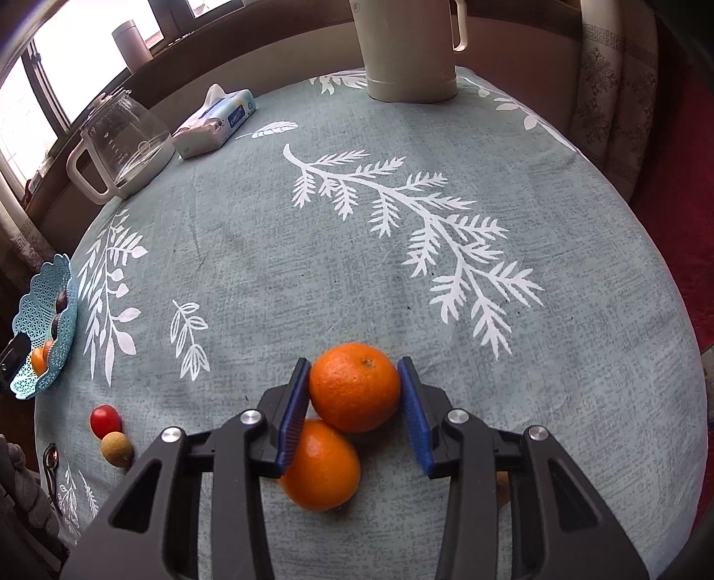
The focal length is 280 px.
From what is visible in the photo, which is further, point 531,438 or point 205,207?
point 205,207

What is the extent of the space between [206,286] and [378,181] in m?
0.154

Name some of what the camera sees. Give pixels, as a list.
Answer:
- cherry tomato (106,420)
- small tan fruit (117,449)

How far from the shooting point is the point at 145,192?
1.063 ft

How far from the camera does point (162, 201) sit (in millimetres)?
274

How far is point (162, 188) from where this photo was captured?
29.7cm

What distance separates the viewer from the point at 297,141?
256 mm

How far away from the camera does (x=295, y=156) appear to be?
24.3 centimetres

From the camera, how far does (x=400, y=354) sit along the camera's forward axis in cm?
13.3

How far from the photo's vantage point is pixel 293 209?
204 mm

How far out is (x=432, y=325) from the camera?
138 millimetres

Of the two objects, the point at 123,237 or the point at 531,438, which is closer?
the point at 531,438

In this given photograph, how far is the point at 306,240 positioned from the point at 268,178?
0.102 m

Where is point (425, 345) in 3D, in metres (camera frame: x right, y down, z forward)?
(0.036, 0.025, 0.133)

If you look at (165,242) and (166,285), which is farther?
(165,242)

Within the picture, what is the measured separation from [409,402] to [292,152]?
0.254 m

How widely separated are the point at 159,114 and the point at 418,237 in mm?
690

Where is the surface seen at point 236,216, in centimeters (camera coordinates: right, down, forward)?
(-10.4, -6.9, 21.8)
